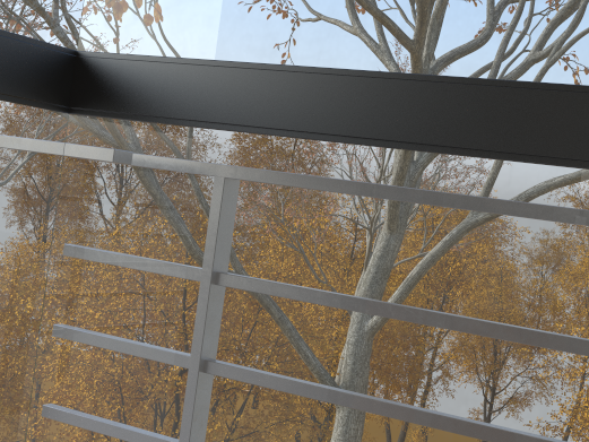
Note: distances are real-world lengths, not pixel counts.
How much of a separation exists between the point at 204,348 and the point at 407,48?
7029mm

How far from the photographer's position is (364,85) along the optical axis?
4.12ft

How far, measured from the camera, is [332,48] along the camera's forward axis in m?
3.80

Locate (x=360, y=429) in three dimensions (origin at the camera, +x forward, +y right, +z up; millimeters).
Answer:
(14352, 943, -2979)

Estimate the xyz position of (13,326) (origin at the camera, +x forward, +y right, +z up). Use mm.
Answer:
(56129, -15334, -5744)

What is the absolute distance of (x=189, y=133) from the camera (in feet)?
46.1

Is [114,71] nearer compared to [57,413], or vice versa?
[114,71]

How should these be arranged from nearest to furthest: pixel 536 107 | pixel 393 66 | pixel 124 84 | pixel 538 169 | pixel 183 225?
1. pixel 536 107
2. pixel 124 84
3. pixel 538 169
4. pixel 183 225
5. pixel 393 66

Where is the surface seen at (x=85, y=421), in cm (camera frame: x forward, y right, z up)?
(629, -128, -123)

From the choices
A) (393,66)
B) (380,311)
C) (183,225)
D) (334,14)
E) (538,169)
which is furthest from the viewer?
(393,66)

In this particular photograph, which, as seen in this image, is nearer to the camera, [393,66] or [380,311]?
[380,311]

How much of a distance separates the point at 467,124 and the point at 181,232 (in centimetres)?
1265

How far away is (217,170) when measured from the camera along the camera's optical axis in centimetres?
631

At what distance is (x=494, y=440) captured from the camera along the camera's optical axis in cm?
524

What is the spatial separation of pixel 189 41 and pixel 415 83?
9.63 feet

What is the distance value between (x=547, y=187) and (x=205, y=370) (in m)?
7.16

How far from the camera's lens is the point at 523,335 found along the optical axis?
5378 millimetres

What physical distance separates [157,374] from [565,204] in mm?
35532

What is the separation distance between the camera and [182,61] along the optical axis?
55.3 inches

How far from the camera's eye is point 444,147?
120 centimetres

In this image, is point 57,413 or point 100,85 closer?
point 100,85

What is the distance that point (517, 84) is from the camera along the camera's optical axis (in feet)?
3.78

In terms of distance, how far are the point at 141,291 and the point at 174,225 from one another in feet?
83.7
